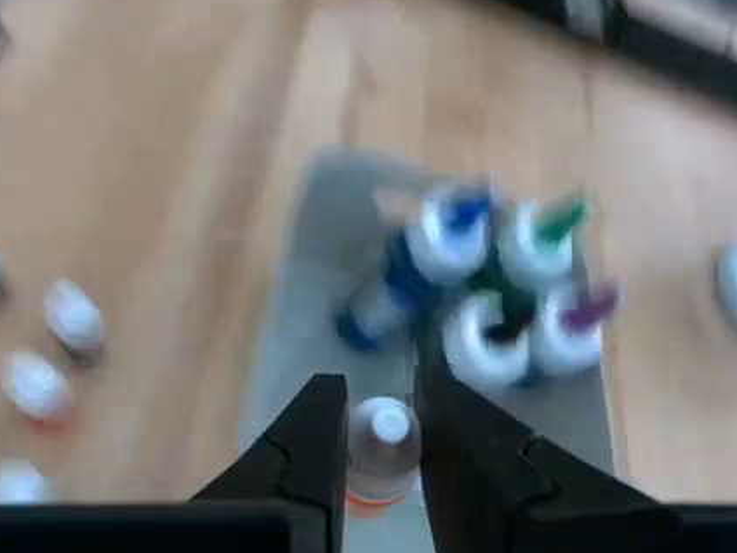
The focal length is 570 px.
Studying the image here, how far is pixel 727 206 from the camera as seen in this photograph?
0.488 metres

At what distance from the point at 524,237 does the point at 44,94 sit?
0.848 feet

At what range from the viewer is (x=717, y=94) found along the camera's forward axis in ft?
1.820

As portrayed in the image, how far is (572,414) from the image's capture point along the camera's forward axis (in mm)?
242

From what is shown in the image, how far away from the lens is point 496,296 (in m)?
0.227

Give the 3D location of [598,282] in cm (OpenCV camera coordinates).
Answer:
(15.0, 0.4, 38.4)

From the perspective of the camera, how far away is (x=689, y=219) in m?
0.458

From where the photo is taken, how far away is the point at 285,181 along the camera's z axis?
32.7 centimetres

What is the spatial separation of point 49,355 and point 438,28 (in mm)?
377

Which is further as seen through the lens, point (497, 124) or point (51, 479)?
point (497, 124)

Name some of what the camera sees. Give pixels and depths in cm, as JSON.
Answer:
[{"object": "small orange bottle", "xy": [378, 449], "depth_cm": 9.7}]

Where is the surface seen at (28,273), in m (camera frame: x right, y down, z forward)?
(-0.155, -0.001, 0.245)

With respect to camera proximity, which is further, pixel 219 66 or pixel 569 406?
pixel 219 66

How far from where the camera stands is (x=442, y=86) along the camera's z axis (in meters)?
0.425

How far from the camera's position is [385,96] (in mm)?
395

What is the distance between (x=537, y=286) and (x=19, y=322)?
21.8 cm

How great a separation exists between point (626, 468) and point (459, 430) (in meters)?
0.284

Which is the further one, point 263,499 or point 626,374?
point 626,374
